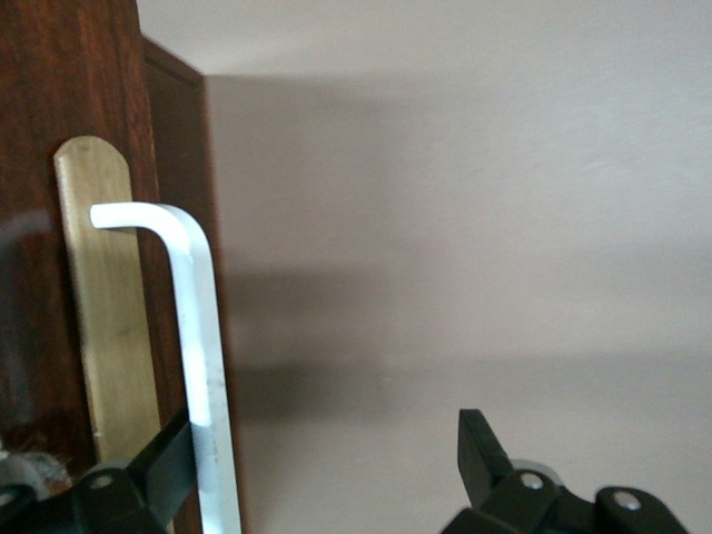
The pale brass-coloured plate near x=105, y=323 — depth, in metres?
around 0.138 metres
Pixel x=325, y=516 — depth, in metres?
around 0.302 metres
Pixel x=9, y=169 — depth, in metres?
around 0.118 metres
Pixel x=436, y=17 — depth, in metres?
around 0.251 metres
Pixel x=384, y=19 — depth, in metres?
around 0.256 metres
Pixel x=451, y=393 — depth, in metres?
around 0.277 metres
